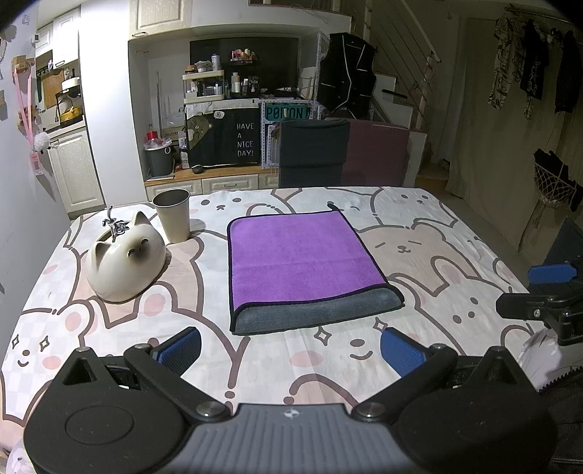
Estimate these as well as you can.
Query: how far is it the beige cup at pixel (172,215) to the cat-shaped ceramic bowl at pixel (126,261)
Result: ~0.15 m
Query: how far is it the dark chair at pixel (312,153) to the purple towel at pixel (302,257)
Result: ~0.96 m
Query: how far is it point (456,192) to point (254,131)
Result: ~2.35 m
